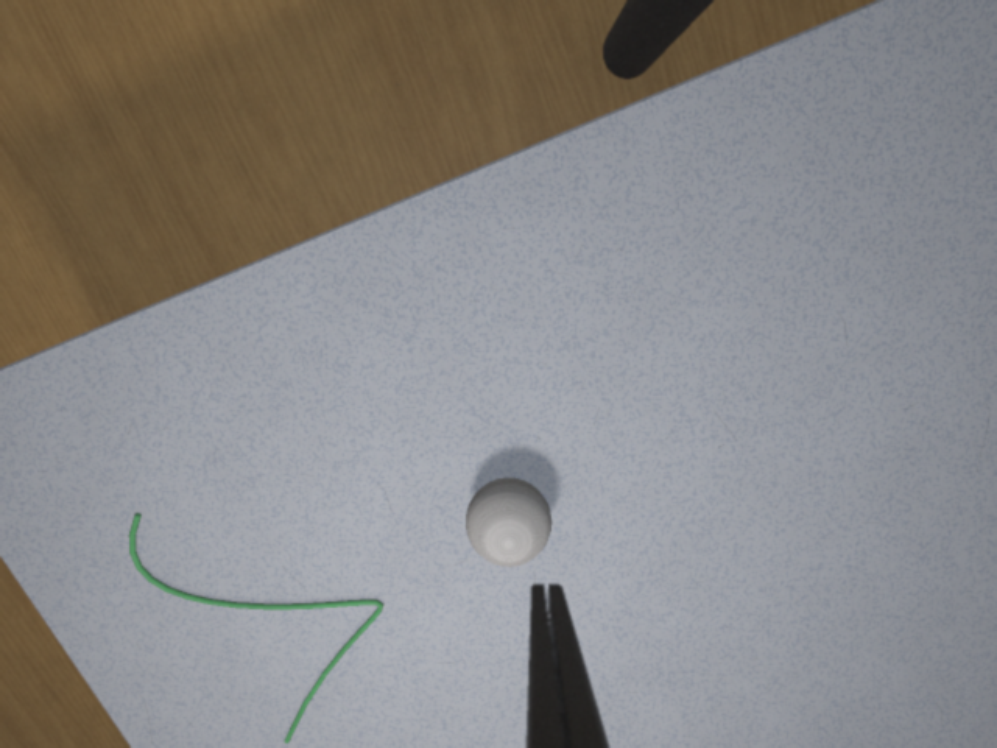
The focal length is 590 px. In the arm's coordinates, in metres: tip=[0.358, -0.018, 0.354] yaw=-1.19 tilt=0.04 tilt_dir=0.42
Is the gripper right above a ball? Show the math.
Ball: at (508, 522)
Where the gripper would land: (516, 328)
Gap right in the picture ~ -0.006 m
Gap up in the picture ~ -0.130 m
Picture right, in the arm's axes = (cos(yaw), sin(yaw)) = (cos(-1.19), sin(-1.19)) = (0.372, -0.928)
Picture up, in the arm's axes = (-sin(yaw), cos(yaw)) = (0.928, 0.372)
Move = gap right * picture right + gap up * picture up = -0.006 * (0.372, -0.928) + (-0.130) * (0.928, 0.372) = (-0.123, -0.043) m
Target = tip + move = (0.358, -0.018) + (-0.123, -0.043) = (0.235, -0.061) m
Length of the move = sqrt((-0.123)**2 + (-0.043)**2) = 0.130 m
Lined up (within 0.02 m)? 0.130 >= 0.02, so no
